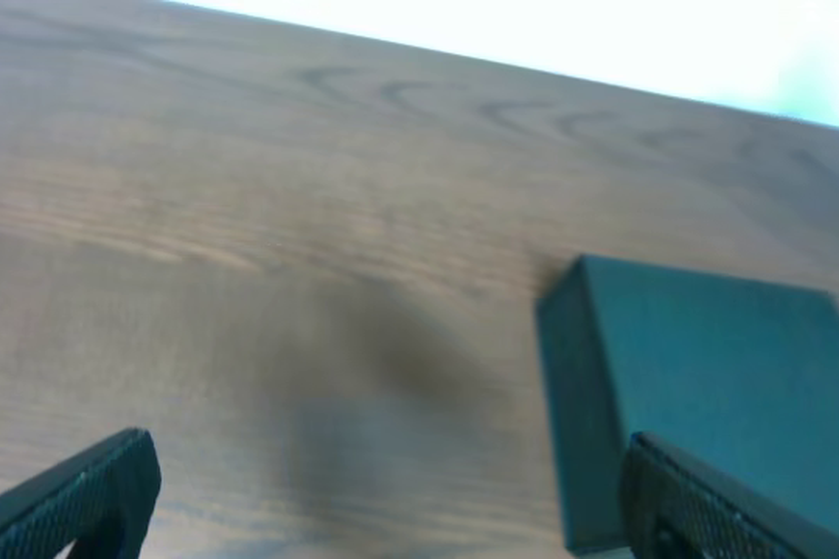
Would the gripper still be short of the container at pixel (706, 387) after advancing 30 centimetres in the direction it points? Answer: Nope
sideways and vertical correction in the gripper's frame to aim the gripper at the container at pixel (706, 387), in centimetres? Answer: right 19.4, down 11.8
